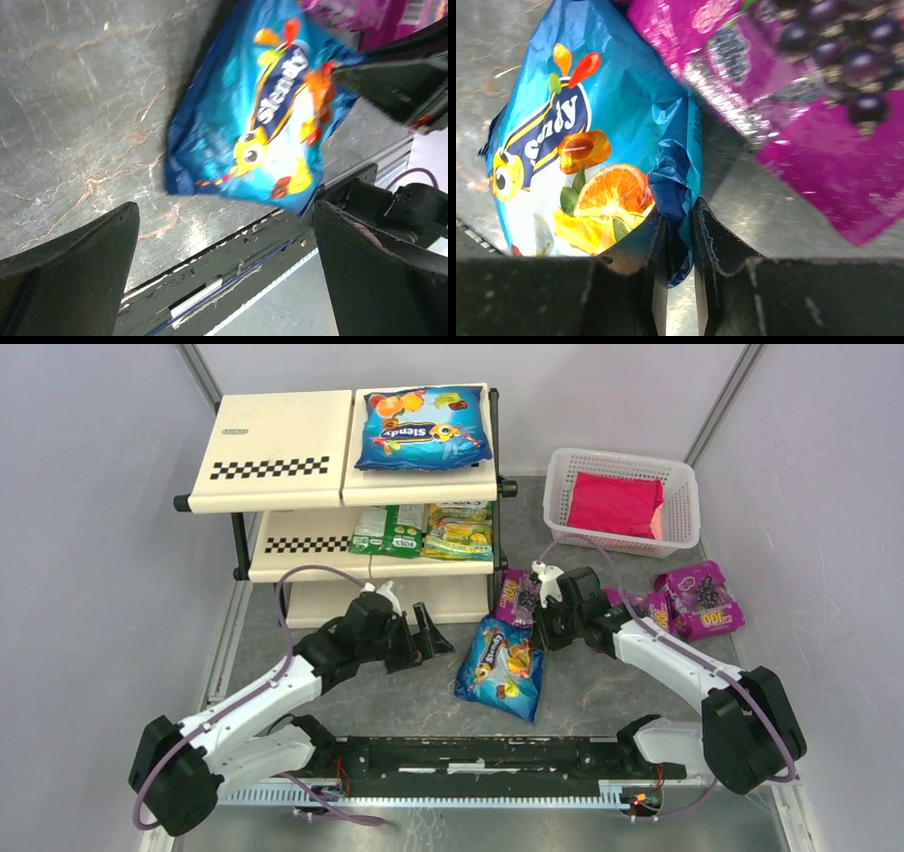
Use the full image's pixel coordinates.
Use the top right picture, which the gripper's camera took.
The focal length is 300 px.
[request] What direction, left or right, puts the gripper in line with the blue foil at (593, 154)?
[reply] Left, that's it.
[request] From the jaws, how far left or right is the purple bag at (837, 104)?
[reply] Close to 6 centimetres right.
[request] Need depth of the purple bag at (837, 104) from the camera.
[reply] Approximately 12 centimetres.
